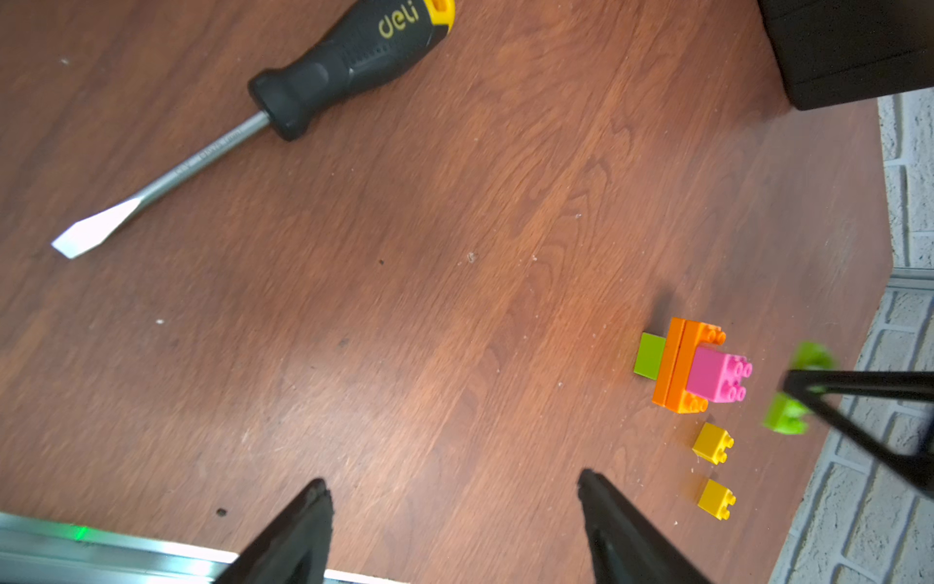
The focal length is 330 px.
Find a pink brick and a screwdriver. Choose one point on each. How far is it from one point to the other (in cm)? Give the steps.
Pink brick: pixel (718, 370), depth ≈ 23.0 cm
Screwdriver: pixel (384, 33), depth ≈ 12.3 cm
Offset in the image plane ≈ 25.3 cm
Depth offset = 23.0 − 12.3 = 10.7 cm
Distance = √(offset in the image plane² + depth offset²) = √(25.3² + 10.7²) = 27.5 cm
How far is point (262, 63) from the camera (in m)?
0.127
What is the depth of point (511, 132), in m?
0.184
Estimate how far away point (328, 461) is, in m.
0.163
